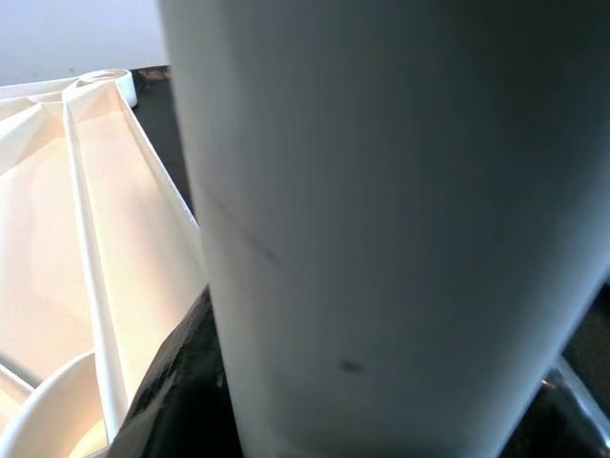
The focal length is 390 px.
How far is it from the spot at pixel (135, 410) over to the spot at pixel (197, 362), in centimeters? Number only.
1.2

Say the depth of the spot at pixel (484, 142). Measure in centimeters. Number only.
4.3

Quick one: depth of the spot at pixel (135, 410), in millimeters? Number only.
60

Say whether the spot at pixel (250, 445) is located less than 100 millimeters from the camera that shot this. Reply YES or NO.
YES

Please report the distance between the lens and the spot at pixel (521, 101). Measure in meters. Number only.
0.042

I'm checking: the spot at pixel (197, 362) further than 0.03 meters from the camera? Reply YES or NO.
YES

